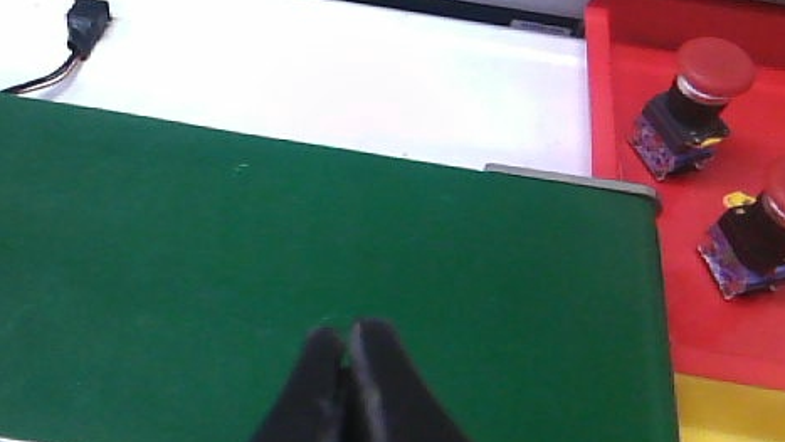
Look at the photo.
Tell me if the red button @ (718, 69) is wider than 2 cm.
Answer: yes
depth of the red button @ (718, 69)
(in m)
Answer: The red button @ (718, 69) sits about 0.402 m away.
